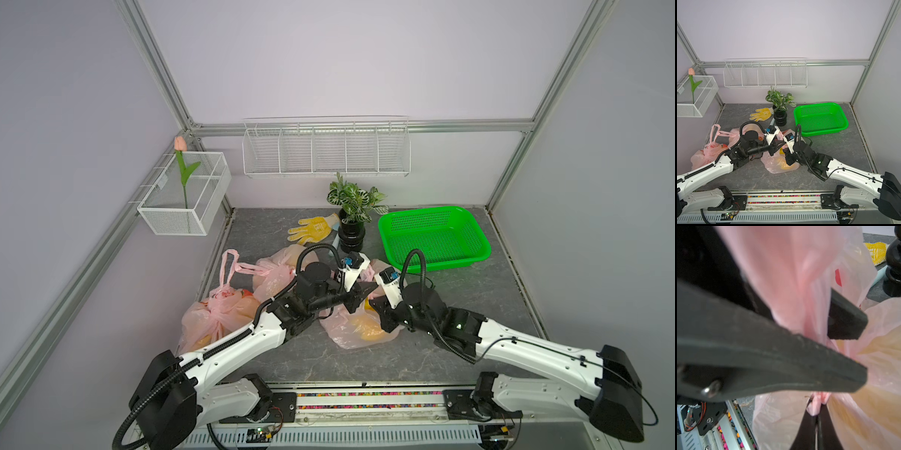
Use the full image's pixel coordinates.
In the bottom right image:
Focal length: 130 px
Not the pixel distance, the real one: how far is the point at x=681, y=400 from the point at x=687, y=414?
Answer: 6.9 cm.
nearer the camera? the point at x=681, y=400 or the point at x=900, y=247
Answer: The point at x=900, y=247.
Give me the depth of the point at x=815, y=422.
Answer: 7.2 cm.
Straight-line distance, the point at x=881, y=276 to the point at x=815, y=422?
Answer: 40.3 cm.
Which lies at the greater depth: the point at x=881, y=276 or the point at x=894, y=242?
Answer: The point at x=881, y=276.
Tell me the distance from the camera to the point at x=687, y=414.
Answer: 39.1 cm.
Guess how far the point at x=683, y=403 is from the lens.
Answer: 35.9 cm.
What is the distance between the point at x=894, y=242 and the point at x=900, y=247, measured point to point?
Answer: 3.2 cm.
